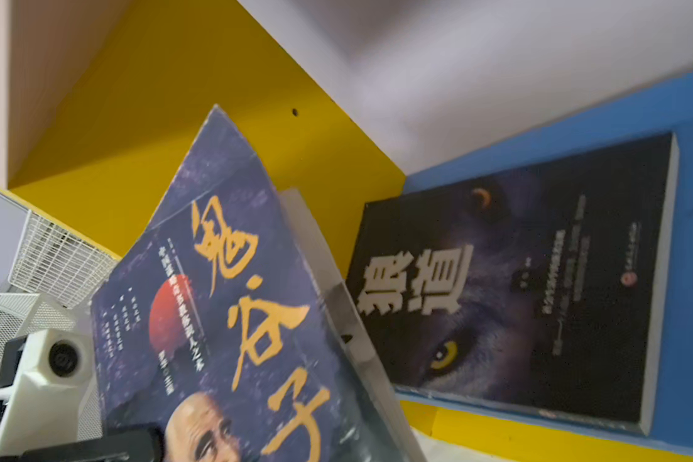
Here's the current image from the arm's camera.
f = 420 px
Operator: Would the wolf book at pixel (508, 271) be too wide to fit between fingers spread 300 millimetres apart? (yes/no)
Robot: no
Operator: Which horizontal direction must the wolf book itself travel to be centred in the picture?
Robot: left
